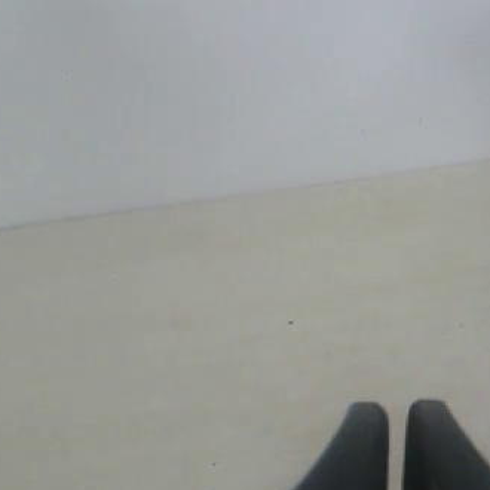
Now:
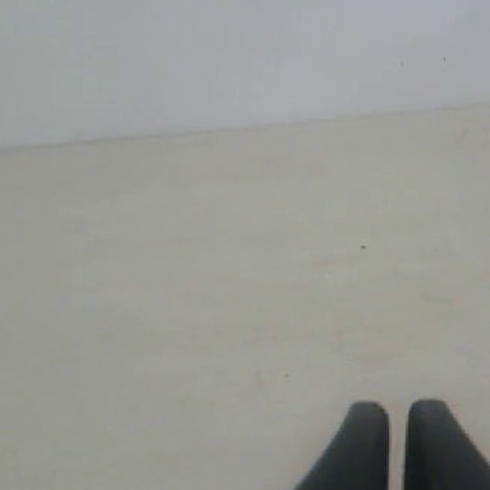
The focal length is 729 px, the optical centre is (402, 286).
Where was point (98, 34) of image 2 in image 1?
[14, 123]
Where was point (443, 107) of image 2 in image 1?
[367, 178]
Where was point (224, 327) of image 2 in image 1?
[152, 416]
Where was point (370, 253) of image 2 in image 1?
[300, 328]
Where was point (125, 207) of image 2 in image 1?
[46, 295]
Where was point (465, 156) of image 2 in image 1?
[390, 225]
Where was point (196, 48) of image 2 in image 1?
[117, 132]
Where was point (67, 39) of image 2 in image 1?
out of view
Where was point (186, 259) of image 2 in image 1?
[111, 346]
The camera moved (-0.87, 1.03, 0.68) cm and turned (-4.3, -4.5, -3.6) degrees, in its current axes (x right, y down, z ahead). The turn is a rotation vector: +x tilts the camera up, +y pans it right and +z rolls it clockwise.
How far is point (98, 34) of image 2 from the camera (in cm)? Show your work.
Match in image 1: (14, 123)
Lens distortion: too large to triangulate
Depth ≈ 62.2 cm
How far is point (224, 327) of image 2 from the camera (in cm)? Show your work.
Match in image 1: (152, 416)
Lens distortion: small
Corrected for the turn = (152, 416) rotated by (4.3, 4.5, 3.6) degrees = (211, 344)
Parallax in y = 344 - 327 = 17 px
Pixels from centre = 344 - 286 = 58 px
Depth = (focal length · move down - pixels from centre · move ahead) / parallax = (729 · 1.03 - 58 · 0.68) / 17 = (750.87 - 39.44) / 17 = 711.43 / 17 = 41.8 cm
